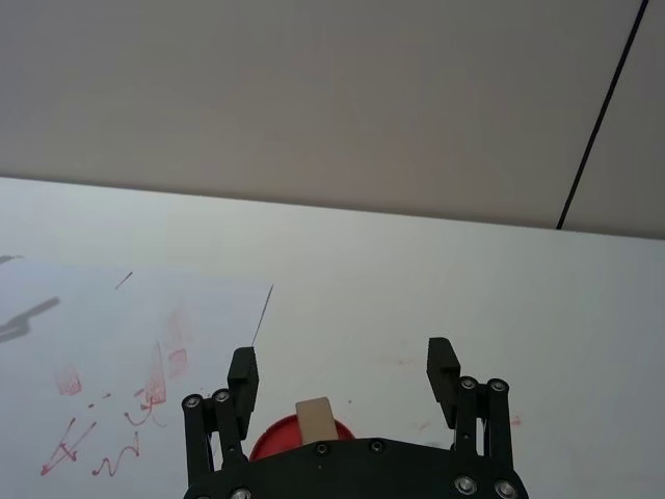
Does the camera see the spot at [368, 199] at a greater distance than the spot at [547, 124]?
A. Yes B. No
A
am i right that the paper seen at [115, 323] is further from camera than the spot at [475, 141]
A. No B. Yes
A
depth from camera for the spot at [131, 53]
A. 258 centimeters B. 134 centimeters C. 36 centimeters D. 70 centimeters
C
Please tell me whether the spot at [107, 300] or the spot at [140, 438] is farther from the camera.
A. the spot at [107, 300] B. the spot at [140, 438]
A
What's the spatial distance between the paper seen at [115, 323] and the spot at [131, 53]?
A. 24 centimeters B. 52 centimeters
A
